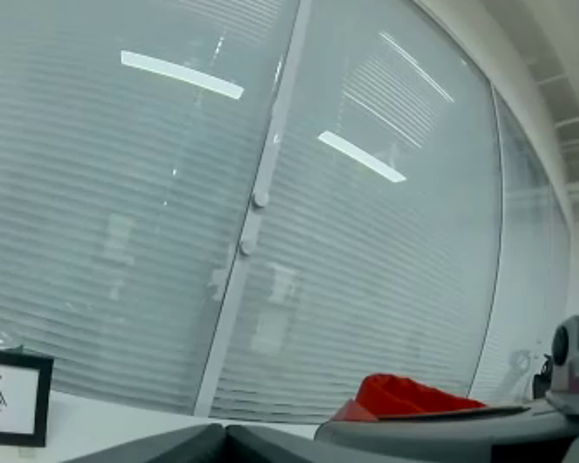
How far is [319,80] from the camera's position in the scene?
630 millimetres

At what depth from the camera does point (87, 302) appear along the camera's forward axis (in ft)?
1.092

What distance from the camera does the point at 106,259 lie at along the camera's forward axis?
36.0 centimetres

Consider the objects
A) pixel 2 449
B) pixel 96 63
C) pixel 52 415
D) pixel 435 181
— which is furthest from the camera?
pixel 435 181

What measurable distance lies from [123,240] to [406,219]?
67.0cm

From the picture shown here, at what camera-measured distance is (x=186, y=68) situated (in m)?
0.478

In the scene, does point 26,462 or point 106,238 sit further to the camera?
point 106,238

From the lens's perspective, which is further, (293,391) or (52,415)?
(293,391)

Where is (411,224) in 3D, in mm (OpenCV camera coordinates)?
(330, -26, 719)

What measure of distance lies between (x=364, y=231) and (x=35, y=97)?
732 millimetres

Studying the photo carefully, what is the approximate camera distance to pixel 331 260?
22.47 inches

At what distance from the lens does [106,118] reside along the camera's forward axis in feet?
1.284

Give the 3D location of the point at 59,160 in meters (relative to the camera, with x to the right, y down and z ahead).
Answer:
(-0.375, -0.146, 0.342)

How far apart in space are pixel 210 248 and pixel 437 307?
0.693 meters

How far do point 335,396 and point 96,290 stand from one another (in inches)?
22.09

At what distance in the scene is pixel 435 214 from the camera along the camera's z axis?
785 millimetres

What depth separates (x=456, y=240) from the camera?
0.838 m

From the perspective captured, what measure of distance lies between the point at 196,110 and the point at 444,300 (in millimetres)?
841

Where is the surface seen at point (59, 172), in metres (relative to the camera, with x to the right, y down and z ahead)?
(-0.374, -0.123, 0.340)

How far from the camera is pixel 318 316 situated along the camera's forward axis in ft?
1.767

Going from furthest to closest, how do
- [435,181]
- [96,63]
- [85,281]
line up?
[435,181] > [96,63] > [85,281]

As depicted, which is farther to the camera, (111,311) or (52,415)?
(111,311)

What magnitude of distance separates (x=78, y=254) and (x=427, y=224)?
84.6cm
